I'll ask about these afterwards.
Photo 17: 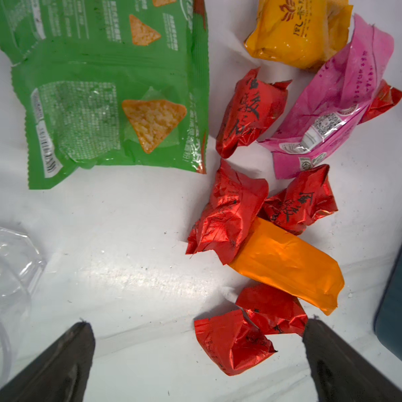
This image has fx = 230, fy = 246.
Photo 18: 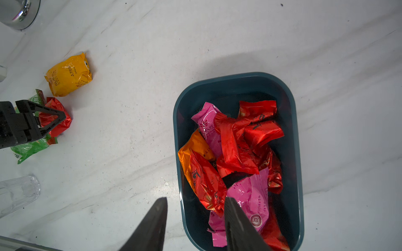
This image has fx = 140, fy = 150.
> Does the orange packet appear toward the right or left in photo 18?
left
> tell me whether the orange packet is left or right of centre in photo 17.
right
